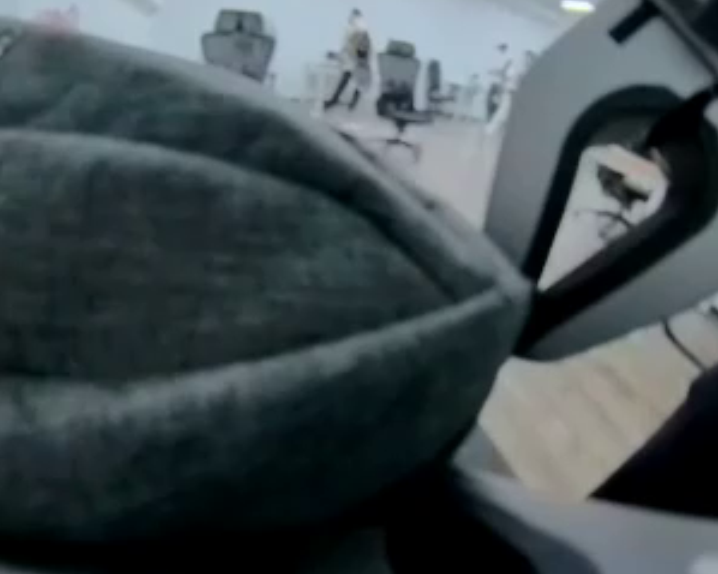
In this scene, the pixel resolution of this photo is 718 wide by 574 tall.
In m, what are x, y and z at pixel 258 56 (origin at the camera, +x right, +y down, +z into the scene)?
(-0.662, -1.550, 2.118)

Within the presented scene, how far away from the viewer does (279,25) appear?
14.388ft

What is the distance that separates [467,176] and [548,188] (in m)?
3.547

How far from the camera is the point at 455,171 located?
3398 millimetres

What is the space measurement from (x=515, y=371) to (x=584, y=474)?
0.451 metres

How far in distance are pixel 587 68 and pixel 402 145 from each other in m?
3.801

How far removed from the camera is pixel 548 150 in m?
0.088

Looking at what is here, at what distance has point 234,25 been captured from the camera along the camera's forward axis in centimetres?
195.1

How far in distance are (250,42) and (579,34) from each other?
8.517ft

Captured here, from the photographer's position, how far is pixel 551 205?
9.2 centimetres

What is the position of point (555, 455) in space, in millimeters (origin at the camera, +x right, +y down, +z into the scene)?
(626, 530, 1008)

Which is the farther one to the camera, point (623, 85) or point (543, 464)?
point (543, 464)

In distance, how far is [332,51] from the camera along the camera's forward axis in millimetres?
4839

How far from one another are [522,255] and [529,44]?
750.2 cm

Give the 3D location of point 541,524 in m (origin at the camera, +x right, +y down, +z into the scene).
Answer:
(0.038, 0.049, 0.062)

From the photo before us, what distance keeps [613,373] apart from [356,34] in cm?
467.6

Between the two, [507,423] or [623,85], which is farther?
[507,423]

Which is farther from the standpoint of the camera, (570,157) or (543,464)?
(543,464)

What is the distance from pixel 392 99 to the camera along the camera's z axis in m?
3.375

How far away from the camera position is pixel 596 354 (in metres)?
1.462

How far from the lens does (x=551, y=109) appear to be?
0.282 ft
